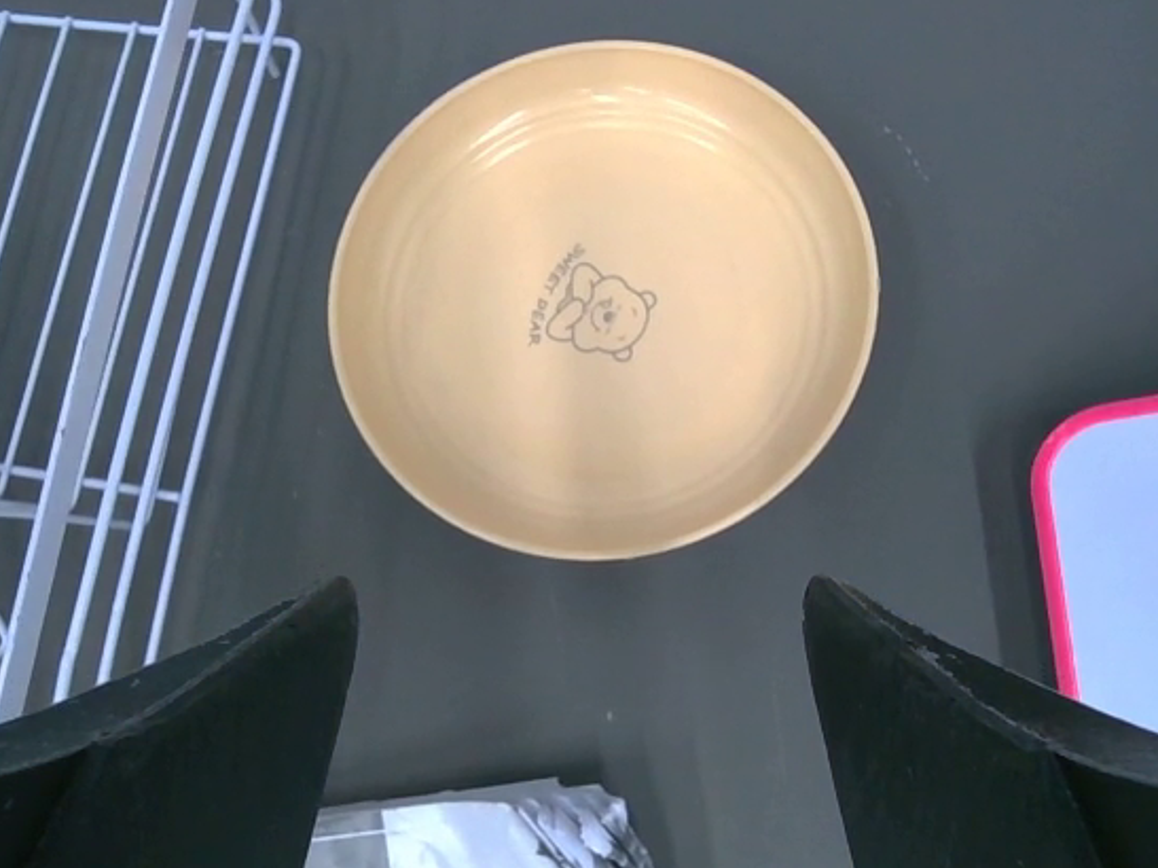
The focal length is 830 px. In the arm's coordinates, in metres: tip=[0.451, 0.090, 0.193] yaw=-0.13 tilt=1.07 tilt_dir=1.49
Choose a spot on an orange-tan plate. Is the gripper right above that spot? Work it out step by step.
Orange-tan plate: pixel (604, 295)
Where the gripper would land: (621, 622)
Error right in the image ≈ -0.005 m
Error up in the image ≈ 0.125 m
Image right, in the arm's axes = (cos(yaw), sin(yaw)) = (cos(-0.13), sin(-0.13)) = (0.992, -0.130)
Image up, in the arm's axes = (-sin(yaw), cos(yaw)) = (0.130, 0.992)
Move = error right × image right + error up × image up = -0.005 × (0.992, -0.130) + 0.125 × (0.130, 0.992) = (0.011, 0.125) m
Target = tip + move = (0.451, 0.090) + (0.011, 0.125) = (0.462, 0.215) m
Length of the move = √(0.011² + 0.125²) = 0.125 m
Lined up (within 0.02 m)? 0.125 ≥ 0.02, so no
